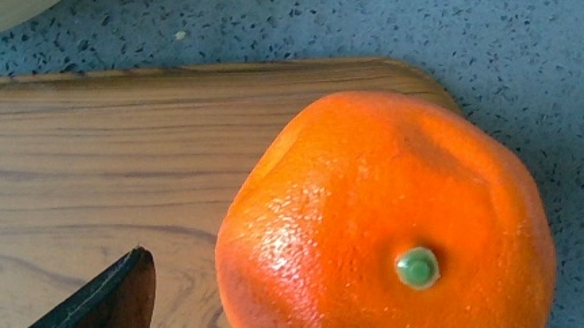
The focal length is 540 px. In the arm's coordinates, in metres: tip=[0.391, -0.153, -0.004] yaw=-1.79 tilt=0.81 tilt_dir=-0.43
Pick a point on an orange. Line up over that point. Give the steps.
Orange: pixel (387, 261)
Where the gripper would land: (365, 268)
Gap right in the image ≈ 0.003 m
Gap up in the image ≈ 0.001 m
Image right, in the arm's axes = (cos(yaw), sin(yaw)) = (cos(-1.79), sin(-1.79)) = (-0.217, -0.976)
Image up, in the arm's axes = (-sin(yaw), cos(yaw)) = (0.976, -0.217)
Move = gap right × image right + gap up × image up = 0.003 × (-0.217, -0.976) + 0.001 × (0.976, -0.217) = (0.000, -0.003) m
Target = tip + move = (0.391, -0.153) + (0.000, -0.003) = (0.391, -0.156) m
Length of the move = √(0.000² + (-0.003)²) = 0.003 m
Lined up before the move (within 0.02 m)? 0.003 < 0.02, so yes
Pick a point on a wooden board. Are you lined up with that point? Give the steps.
Wooden board: pixel (26, 181)
Where the gripper would land: (365, 268)
Gap right in the image ≈ -0.078 m
Gap up in the image ≈ 0.024 m
Image right, in the arm's axes = (cos(yaw), sin(yaw)) = (cos(-1.79), sin(-1.79)) = (-0.217, -0.976)
Image up, in the arm's axes = (-sin(yaw), cos(yaw)) = (0.976, -0.217)
Move = gap right × image right + gap up × image up = -0.078 × (-0.217, -0.976) + 0.024 × (0.976, -0.217) = (0.040, 0.071) m
Target = tip + move = (0.391, -0.153) + (0.040, 0.071) = (0.431, -0.082) m
Length of the move = √(0.040² + 0.071²) = 0.081 m
Lined up (within 0.02 m)? 0.081 ≥ 0.02, so no
